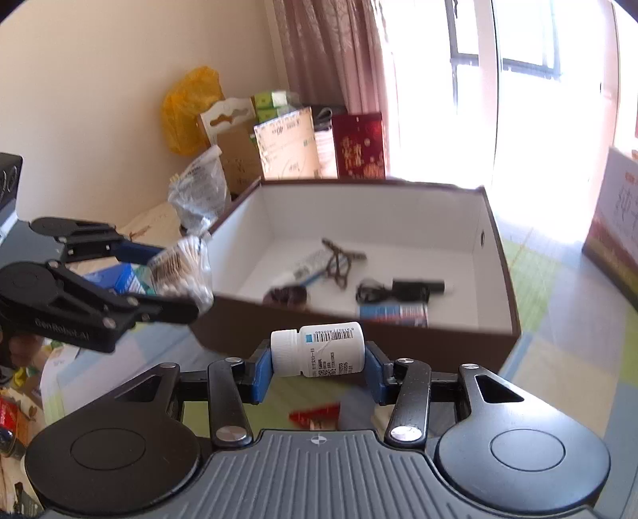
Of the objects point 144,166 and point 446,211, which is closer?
point 446,211

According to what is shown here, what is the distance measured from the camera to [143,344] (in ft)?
1.189

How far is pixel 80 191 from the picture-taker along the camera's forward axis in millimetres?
1127

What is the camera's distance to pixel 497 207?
0.466m

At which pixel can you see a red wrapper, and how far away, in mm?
(315, 413), 241 mm

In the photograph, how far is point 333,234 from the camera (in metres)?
0.450

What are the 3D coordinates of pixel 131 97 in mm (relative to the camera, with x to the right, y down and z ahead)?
(-923, -893, 1114)

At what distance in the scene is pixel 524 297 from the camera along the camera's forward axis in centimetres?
30.7

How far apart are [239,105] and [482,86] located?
3.967 ft

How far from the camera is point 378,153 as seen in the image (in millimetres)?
537

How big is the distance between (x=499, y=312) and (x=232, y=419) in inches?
9.03

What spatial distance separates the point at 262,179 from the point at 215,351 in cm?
26.0

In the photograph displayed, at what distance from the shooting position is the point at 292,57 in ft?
4.799

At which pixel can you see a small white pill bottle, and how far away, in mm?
(319, 351), 117 mm

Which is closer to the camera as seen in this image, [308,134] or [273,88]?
[308,134]

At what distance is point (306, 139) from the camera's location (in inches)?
49.16

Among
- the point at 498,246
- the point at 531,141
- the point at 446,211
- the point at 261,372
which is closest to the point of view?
the point at 261,372

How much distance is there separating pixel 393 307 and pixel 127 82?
1.621 metres

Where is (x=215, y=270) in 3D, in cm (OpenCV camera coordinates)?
(-11.9, -0.1, 35.4)
